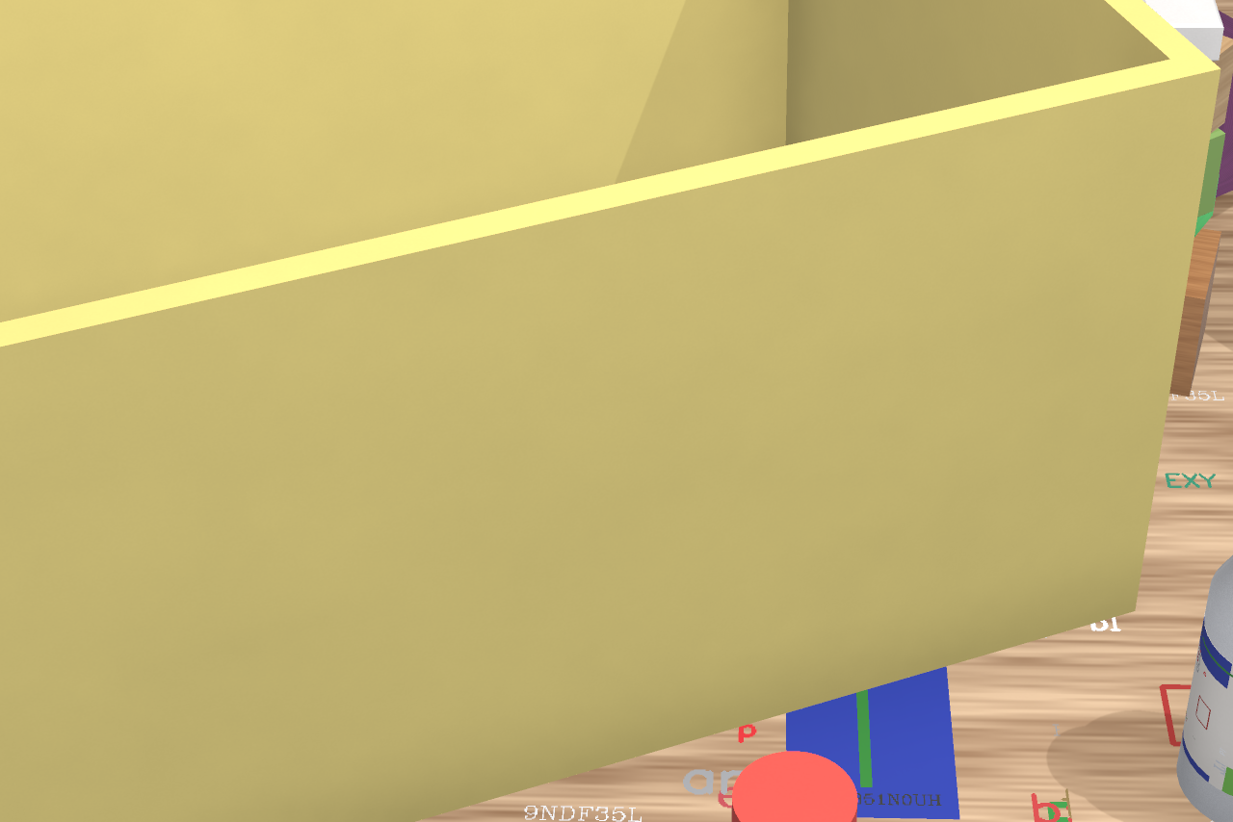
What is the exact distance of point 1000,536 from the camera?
29.30 inches

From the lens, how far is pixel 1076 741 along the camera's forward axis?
74.6cm

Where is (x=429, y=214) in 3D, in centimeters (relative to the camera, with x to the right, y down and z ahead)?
(-7.9, -8.3, 94.3)

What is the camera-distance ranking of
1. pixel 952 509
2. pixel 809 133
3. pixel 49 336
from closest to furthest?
pixel 49 336, pixel 952 509, pixel 809 133

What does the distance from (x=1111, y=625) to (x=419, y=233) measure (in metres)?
0.318

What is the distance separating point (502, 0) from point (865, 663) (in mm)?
312

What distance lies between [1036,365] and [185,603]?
0.271 m

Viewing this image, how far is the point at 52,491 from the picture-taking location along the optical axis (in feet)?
1.969

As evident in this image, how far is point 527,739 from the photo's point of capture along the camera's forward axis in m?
0.723

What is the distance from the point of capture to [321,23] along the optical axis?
2.863 feet

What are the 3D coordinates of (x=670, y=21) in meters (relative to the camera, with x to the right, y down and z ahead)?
(0.023, -0.161, 0.928)

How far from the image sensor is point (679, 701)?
2.420 feet

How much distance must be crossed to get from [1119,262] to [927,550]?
0.380 feet

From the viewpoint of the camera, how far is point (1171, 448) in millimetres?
861

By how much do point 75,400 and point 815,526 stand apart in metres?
0.243

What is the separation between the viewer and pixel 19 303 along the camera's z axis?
0.900 meters

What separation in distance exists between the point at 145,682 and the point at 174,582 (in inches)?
1.49

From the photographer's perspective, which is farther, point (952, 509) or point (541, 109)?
point (541, 109)

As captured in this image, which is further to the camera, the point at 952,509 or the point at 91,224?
the point at 91,224

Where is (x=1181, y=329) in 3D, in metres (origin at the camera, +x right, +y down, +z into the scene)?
(0.219, -0.032, 0.867)

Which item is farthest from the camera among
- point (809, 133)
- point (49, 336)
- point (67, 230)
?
point (809, 133)

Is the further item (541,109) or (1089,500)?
(541,109)

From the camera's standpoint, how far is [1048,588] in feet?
2.523
